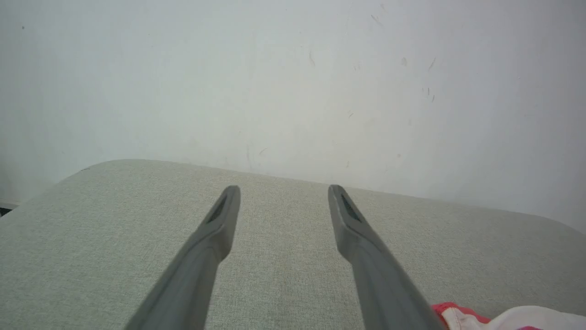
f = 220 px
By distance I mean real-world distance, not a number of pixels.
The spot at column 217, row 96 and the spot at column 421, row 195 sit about 60.8 centimeters from each other.
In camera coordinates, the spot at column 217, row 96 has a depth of 52.4 centimeters.
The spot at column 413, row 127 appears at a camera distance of 55.0 centimeters.
